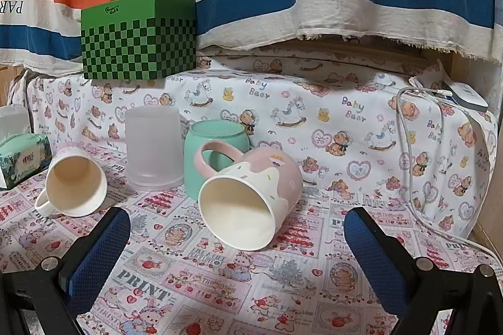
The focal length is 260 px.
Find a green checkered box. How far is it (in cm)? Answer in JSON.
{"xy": [141, 36], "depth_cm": 34.2}
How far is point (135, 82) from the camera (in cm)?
39.5
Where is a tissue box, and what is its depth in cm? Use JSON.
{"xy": [23, 155], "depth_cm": 32.0}
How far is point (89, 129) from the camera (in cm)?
46.2
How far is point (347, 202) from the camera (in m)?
0.323
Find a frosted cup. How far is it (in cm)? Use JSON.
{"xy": [153, 136], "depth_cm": 34.2}
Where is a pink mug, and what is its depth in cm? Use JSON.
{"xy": [246, 200], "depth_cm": 28.3}
